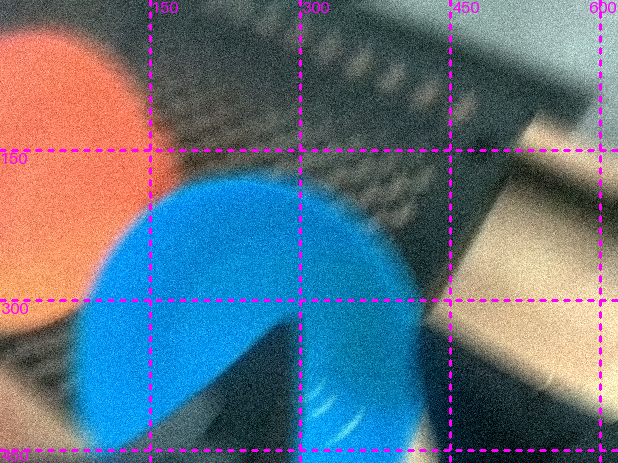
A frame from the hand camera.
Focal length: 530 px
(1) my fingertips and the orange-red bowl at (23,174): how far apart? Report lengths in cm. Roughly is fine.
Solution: 22
